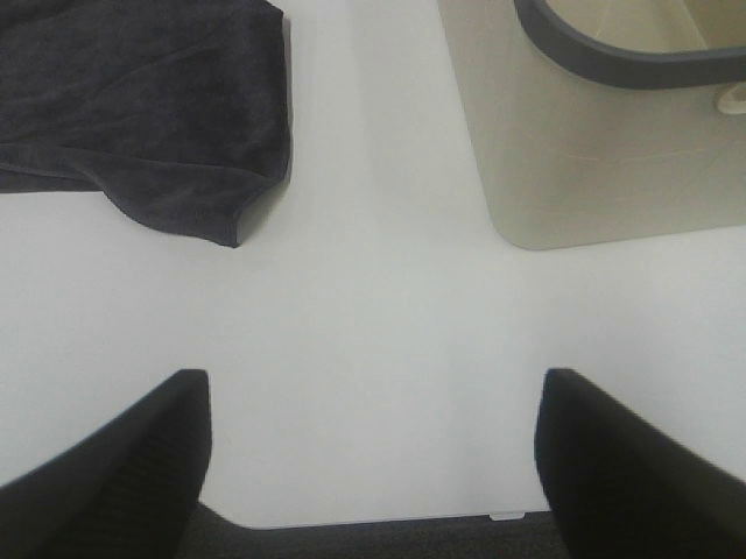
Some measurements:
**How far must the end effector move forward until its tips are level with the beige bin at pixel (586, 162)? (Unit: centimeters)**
around 20.3cm

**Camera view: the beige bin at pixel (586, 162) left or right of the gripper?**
right

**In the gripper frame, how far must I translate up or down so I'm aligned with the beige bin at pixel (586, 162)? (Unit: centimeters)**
up: 1.0cm

